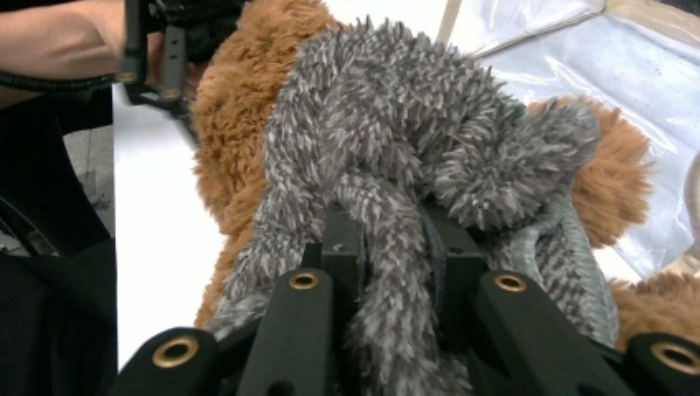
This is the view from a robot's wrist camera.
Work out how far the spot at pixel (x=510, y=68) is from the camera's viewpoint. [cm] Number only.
33.0
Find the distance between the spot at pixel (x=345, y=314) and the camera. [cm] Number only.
7.7
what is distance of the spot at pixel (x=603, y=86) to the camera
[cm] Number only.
29.7
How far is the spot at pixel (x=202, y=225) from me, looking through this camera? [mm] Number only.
262
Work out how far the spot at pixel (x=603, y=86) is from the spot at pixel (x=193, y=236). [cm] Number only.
34.8
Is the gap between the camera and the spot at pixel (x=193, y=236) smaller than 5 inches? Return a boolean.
false
